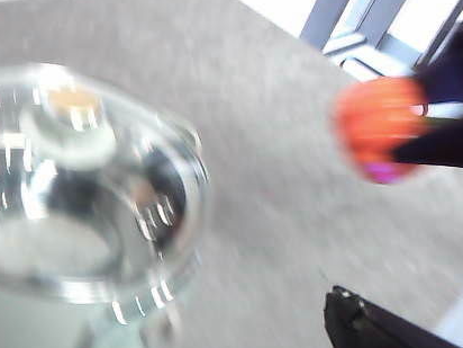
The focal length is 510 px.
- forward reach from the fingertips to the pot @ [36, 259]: 32 centimeters.
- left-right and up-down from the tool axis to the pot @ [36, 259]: Left: 11 centimeters and down: 15 centimeters.
